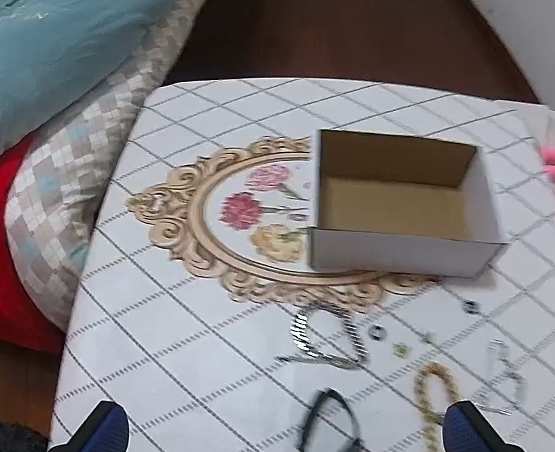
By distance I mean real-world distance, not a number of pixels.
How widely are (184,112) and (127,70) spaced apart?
0.166m

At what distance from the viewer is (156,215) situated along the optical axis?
0.401 meters

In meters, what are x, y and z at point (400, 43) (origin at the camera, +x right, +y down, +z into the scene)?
(0.470, -0.737, 1.339)

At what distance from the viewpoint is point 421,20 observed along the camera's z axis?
1464 mm

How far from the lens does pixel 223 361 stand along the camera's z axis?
1.029ft

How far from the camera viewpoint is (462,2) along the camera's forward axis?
5.135 feet

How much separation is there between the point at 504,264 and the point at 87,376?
0.432m

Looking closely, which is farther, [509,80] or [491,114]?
[509,80]

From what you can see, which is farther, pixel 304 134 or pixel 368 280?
pixel 304 134

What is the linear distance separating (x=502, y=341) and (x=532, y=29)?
130.2 cm

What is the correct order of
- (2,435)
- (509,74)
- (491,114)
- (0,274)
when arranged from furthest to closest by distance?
(509,74), (491,114), (0,274), (2,435)

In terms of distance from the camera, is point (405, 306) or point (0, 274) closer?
point (405, 306)

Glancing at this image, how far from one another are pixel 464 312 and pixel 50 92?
1.802 feet

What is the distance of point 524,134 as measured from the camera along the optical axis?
45.7 cm

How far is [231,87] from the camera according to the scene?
1.678 ft

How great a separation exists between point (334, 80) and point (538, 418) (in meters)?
0.482

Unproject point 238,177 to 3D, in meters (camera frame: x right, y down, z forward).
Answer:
(-0.043, -0.054, 0.422)

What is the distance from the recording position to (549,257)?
1.154 ft

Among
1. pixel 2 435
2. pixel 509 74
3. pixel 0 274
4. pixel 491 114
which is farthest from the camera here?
pixel 509 74

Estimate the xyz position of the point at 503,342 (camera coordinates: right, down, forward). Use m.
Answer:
(0.217, 0.103, 0.307)

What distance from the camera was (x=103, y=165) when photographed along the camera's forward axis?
48.0 centimetres

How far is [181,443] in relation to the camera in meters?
0.275

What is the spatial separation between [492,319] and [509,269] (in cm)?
6.4
